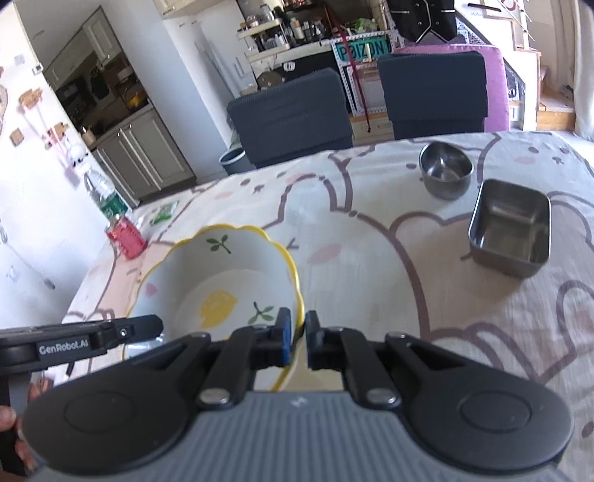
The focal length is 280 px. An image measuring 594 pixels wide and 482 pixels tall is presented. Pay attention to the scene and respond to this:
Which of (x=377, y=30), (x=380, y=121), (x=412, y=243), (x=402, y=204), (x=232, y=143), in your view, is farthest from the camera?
(x=232, y=143)

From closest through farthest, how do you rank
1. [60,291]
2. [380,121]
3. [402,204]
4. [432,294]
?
[432,294]
[402,204]
[60,291]
[380,121]

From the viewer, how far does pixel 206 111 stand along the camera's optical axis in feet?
6.378

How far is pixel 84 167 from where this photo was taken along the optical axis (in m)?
0.969

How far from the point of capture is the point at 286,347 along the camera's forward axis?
92 mm

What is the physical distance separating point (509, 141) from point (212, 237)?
0.575 meters

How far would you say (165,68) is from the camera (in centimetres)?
165.5

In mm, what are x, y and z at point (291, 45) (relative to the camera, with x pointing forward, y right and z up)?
(1652, -40, 1407)

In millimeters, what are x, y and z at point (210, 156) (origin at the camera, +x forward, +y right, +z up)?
(2251, -742, 732)

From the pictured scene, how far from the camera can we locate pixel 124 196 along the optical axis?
255.3cm

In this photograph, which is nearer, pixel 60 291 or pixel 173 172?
pixel 60 291

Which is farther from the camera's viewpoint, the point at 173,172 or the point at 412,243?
the point at 173,172

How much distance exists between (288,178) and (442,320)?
0.398 meters

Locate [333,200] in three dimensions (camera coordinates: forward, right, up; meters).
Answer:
(0.462, 0.061, 0.068)

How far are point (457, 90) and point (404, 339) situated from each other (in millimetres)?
997

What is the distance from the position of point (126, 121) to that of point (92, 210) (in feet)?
4.905

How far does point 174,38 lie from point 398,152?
1.995 metres

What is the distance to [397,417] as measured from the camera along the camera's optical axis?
0.157 ft

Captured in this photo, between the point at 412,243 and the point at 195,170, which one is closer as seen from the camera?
the point at 412,243

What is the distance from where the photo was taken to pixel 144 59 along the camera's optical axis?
157.8 centimetres

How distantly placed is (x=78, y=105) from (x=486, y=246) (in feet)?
12.190

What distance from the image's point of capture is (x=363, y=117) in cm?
188.4

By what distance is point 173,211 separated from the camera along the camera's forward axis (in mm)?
633
